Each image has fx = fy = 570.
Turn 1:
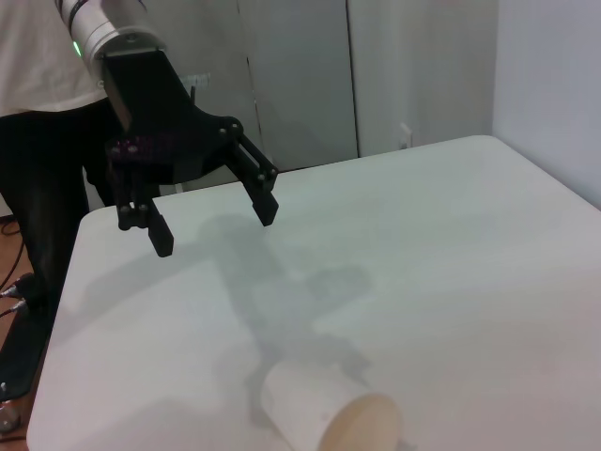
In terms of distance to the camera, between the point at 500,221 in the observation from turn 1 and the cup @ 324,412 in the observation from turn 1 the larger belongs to the point at 500,221 in the observation from turn 1.
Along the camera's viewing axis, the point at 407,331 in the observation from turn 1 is 52.2 centimeters out.
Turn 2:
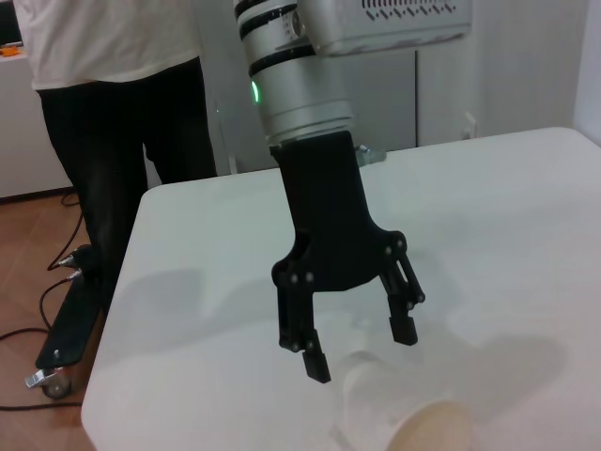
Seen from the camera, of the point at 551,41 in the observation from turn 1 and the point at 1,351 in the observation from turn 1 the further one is the point at 1,351 in the observation from turn 1.
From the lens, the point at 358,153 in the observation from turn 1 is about 196.8 centimeters away.
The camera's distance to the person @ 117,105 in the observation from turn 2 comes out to 119.5 centimeters.
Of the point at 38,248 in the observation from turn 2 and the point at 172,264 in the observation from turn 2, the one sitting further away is the point at 38,248 in the observation from turn 2.
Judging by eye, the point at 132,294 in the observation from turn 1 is 60.6 centimeters from the camera.
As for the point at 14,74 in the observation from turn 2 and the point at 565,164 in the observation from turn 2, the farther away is the point at 14,74 in the observation from turn 2.
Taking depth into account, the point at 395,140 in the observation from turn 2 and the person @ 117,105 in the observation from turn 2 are 100.3 centimeters apart.
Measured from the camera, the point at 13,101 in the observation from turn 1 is 114.3 centimeters away.
